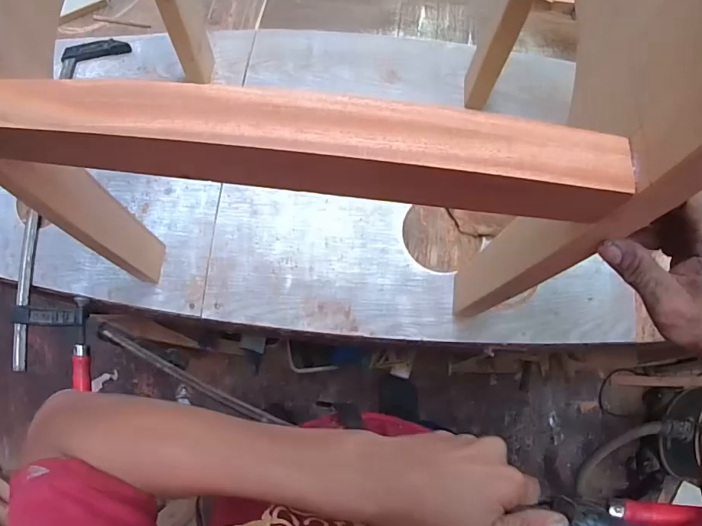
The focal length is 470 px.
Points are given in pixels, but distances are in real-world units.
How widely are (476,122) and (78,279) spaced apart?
0.62 m

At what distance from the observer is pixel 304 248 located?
24.77 inches

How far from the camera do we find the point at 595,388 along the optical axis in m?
1.37

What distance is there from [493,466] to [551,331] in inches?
15.65

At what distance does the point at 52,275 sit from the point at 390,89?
59.8 centimetres

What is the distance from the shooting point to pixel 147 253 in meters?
0.55

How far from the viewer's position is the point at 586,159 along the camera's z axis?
211 millimetres

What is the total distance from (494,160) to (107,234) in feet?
1.29

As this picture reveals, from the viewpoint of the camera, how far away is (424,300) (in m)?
0.61

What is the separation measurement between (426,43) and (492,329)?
1.560 feet

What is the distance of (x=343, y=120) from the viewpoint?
21.2 cm

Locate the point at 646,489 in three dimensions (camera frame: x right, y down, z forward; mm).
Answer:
(1065, 877, 1344)

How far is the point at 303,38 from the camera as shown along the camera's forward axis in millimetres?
712

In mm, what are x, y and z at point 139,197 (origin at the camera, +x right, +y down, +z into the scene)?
(-312, -89, 641)

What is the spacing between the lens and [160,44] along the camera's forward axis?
717 mm

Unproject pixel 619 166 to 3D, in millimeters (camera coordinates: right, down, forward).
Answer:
(139, -46, 212)

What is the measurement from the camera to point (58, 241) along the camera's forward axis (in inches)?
24.66
